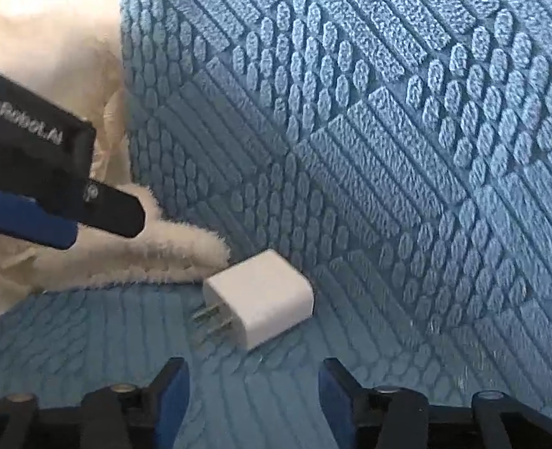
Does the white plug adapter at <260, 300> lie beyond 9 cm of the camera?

yes

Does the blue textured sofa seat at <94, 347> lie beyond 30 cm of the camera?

no

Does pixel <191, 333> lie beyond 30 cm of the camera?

no

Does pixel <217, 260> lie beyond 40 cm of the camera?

no

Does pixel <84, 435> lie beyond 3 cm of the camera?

yes

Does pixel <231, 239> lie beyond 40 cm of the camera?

no

